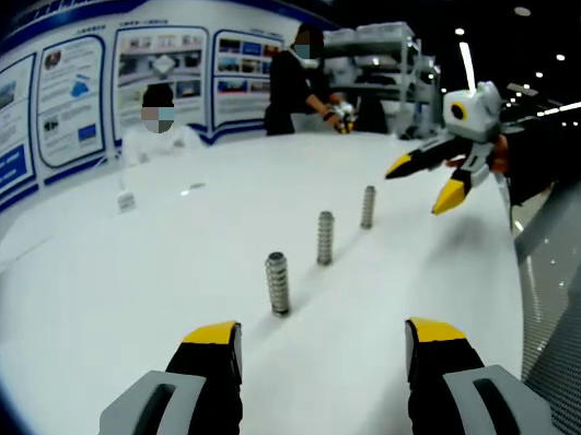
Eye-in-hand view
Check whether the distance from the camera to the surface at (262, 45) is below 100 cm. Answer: No.
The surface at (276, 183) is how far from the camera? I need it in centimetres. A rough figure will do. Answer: 49 cm.
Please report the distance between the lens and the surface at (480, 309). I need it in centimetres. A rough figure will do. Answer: 15 cm.
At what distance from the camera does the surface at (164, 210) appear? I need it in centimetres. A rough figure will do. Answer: 38 cm.
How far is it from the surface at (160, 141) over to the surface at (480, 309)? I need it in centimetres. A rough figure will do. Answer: 142 cm.
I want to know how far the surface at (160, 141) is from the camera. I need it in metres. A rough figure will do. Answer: 1.11 m.
